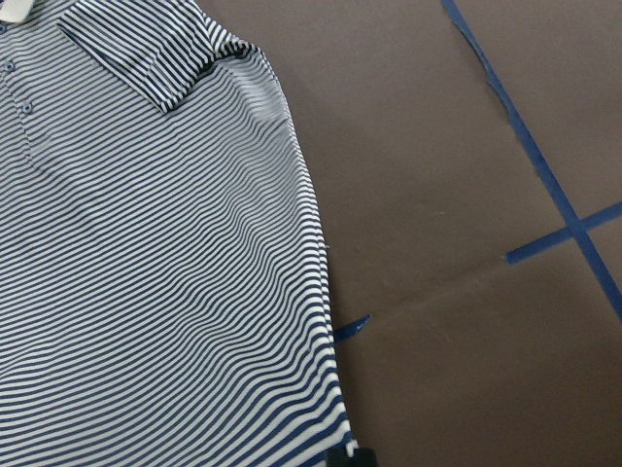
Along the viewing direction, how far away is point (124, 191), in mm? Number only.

415

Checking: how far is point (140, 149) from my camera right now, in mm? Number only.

421

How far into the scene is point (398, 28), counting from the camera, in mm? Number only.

403

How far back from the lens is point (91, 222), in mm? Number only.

414

